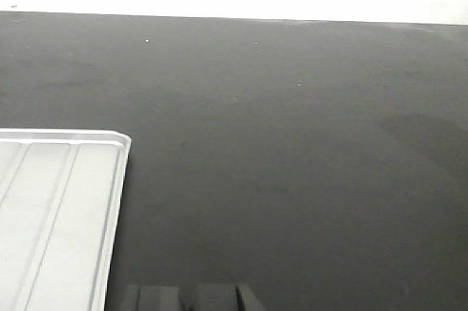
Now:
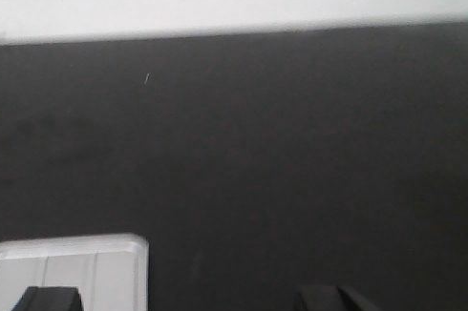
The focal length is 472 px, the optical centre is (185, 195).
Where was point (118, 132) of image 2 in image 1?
[114, 69]
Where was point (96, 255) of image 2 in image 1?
[80, 145]
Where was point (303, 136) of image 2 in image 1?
[292, 82]
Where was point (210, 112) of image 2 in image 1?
[205, 62]
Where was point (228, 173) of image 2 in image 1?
[218, 101]
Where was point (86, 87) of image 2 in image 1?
[88, 41]
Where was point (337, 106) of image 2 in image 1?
[327, 66]
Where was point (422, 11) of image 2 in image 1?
[410, 13]
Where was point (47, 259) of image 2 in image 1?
[30, 144]
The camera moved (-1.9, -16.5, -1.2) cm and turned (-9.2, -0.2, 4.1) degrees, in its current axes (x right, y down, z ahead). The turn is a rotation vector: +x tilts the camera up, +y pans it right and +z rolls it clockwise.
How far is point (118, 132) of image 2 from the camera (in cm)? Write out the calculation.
Match in image 1: (114, 69)
Lens distortion: small
With the camera's turn undone = (114, 69) rotated by (9.2, 0.2, -4.1) degrees = (99, -11)
Disparity in y = -11 − 132 = -143 px
Pixels from centre = -11 − 195 = -206 px
Depth = (focal length × move down − pixels from centre × move ahead) / disparity = (472 × (-16.5) − (-206) × (-1.2)) / (-143) = (-7788 − 247.2) / (-143) = -8035.2 / (-143) = 56.2 cm
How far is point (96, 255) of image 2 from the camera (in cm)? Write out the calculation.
Match in image 1: (80, 145)
Lens distortion: small
With the camera's turn undone = (80, 145) rotated by (9.2, 0.2, -4.1) degrees = (73, 74)
Disparity in y = 74 − 255 = -181 px
Pixels from centre = 74 − 195 = -121 px
Depth = (focal length × move down − pixels from centre × move ahead) / disparity = (472 × (-16.5) − (-121) × (-1.2)) / (-181) = (-7788 − 145.2) / (-181) = -7933.2 / (-181) = 43.8 cm
